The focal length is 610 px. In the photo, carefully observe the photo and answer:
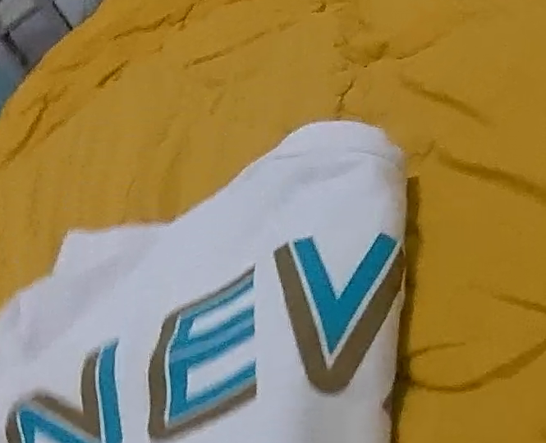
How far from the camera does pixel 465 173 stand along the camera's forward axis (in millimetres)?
298

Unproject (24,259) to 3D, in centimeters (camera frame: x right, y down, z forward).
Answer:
(-21.8, 2.7, 50.9)

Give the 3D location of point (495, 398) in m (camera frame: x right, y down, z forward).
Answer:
(0.074, 0.057, 0.188)

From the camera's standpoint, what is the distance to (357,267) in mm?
246

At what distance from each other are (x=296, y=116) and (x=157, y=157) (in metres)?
0.145

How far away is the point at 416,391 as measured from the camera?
0.209 meters

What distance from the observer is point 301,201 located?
291 millimetres

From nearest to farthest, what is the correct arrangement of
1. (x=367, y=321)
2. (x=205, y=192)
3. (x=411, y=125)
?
(x=367, y=321)
(x=411, y=125)
(x=205, y=192)

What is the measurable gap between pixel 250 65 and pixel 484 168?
37.7 centimetres

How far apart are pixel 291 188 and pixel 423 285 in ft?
0.276

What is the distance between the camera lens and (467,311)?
0.748ft

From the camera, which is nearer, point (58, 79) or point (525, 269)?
point (525, 269)

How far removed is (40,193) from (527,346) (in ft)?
1.844

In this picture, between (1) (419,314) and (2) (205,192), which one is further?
(2) (205,192)

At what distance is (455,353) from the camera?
213mm

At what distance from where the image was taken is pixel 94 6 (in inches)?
74.41

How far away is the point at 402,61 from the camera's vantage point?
438mm

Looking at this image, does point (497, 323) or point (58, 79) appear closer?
point (497, 323)

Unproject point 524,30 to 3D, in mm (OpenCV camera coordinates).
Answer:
(169, -139, 387)

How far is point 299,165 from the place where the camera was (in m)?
0.308

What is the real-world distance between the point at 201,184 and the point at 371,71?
0.153 metres

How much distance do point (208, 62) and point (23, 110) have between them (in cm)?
41.7

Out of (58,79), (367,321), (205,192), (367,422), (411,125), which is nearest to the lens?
(367,422)
